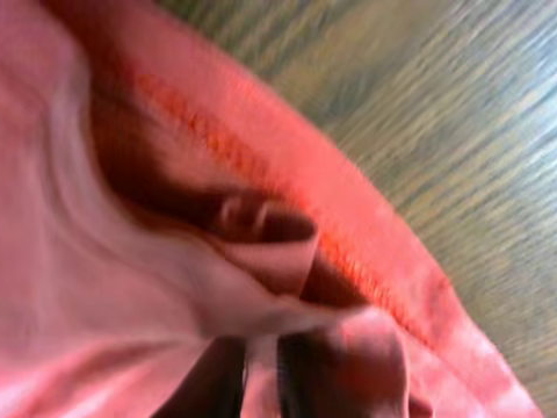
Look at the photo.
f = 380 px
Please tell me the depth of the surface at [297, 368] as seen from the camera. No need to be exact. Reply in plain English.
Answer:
About 3 inches from the camera.
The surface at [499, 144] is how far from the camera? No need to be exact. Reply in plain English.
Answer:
Its depth is about 3 inches.
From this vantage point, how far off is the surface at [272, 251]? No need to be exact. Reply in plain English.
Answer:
3 inches from the camera.
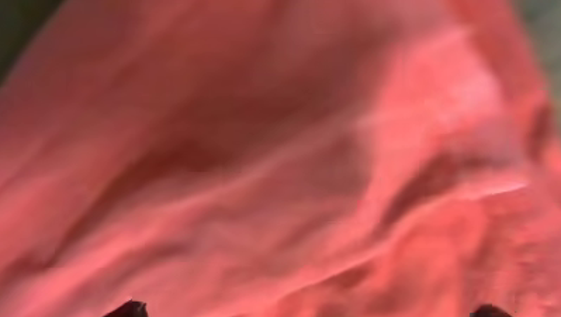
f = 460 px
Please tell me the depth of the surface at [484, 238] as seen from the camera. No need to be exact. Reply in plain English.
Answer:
About 6 inches from the camera.
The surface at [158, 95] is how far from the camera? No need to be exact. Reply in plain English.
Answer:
Its depth is about 7 inches.
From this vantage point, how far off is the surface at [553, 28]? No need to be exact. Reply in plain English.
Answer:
5 inches from the camera.
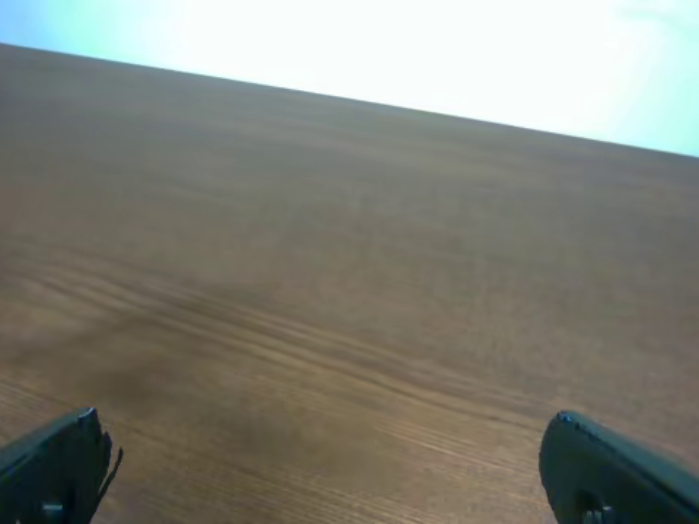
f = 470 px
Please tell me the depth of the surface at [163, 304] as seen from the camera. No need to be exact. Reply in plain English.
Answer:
About 12 inches from the camera.
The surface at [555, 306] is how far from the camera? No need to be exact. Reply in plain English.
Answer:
Its depth is about 14 inches.
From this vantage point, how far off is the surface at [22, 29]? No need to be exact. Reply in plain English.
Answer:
26 inches from the camera.
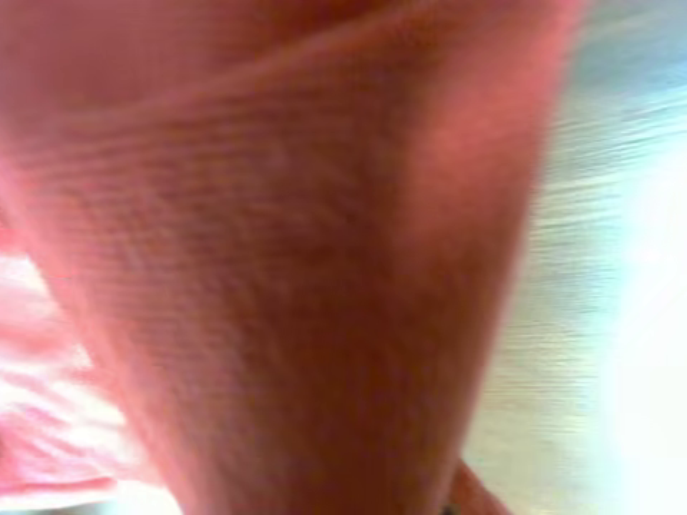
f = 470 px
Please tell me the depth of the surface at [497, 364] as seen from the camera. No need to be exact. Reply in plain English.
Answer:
About 6 inches from the camera.
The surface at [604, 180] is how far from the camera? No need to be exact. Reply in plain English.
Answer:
Its depth is about 4 inches.
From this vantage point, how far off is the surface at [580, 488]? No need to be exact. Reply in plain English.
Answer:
7 inches from the camera.
